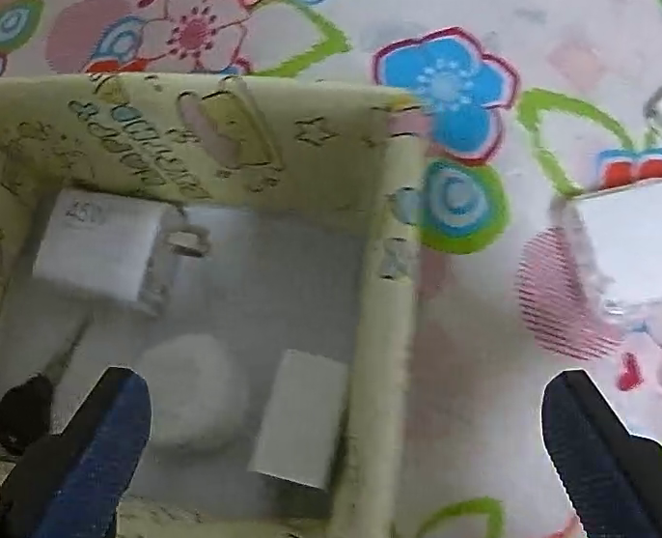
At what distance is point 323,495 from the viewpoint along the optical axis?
221mm

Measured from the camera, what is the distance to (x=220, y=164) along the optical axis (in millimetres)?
220

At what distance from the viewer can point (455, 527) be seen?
0.222 m

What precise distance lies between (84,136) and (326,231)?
0.109 m

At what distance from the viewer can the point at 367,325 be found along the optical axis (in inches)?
6.76

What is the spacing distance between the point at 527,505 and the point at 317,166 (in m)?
0.160

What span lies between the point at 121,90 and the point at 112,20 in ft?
0.581

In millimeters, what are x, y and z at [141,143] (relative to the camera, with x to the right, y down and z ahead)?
(-72, -47, 214)

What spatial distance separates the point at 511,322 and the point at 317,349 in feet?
0.275

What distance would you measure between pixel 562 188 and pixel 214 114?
166 mm

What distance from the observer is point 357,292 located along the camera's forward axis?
248 millimetres

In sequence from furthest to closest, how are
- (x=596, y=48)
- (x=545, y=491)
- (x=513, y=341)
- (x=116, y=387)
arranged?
1. (x=596, y=48)
2. (x=513, y=341)
3. (x=545, y=491)
4. (x=116, y=387)

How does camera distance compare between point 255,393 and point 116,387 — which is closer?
point 116,387

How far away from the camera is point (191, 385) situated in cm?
21.6

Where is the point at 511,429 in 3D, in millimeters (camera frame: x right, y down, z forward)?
(74, 67, 233)

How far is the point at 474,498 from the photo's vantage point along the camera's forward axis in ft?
0.738

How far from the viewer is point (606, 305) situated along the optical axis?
215mm

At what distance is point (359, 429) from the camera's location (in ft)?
0.513

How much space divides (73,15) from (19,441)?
0.853 ft

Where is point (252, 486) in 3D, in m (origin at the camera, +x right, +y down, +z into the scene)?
(-0.032, 0.087, 0.226)

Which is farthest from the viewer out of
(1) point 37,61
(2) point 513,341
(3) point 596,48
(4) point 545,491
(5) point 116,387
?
(1) point 37,61

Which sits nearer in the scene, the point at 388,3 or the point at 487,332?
the point at 487,332

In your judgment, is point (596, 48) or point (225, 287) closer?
point (225, 287)
